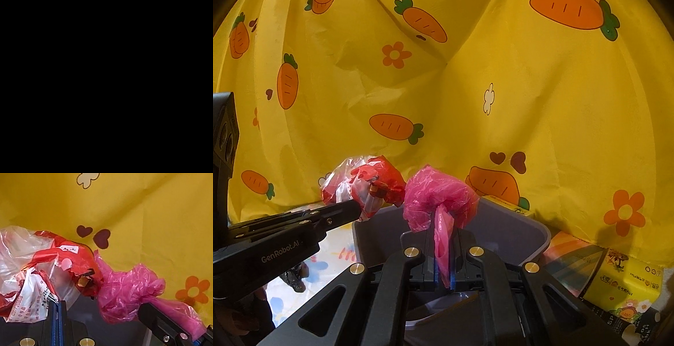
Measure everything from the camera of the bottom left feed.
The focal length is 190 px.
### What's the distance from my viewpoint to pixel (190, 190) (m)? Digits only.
0.334

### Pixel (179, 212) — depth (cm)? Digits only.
35.8

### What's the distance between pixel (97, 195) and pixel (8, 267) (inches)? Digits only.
12.2

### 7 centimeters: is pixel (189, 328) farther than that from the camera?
Yes

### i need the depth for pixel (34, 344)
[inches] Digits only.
2.8

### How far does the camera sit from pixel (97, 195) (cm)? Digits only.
38.3

